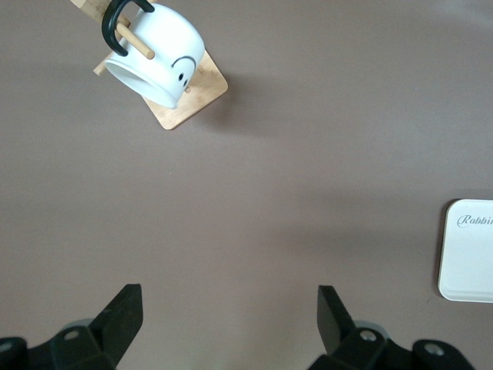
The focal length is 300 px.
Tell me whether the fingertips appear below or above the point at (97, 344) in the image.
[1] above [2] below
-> 1
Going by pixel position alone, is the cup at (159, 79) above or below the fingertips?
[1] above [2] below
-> 1
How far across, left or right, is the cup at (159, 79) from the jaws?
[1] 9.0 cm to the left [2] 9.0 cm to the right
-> 1
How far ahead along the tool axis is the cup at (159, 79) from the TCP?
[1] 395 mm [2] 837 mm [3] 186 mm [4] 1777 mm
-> 3
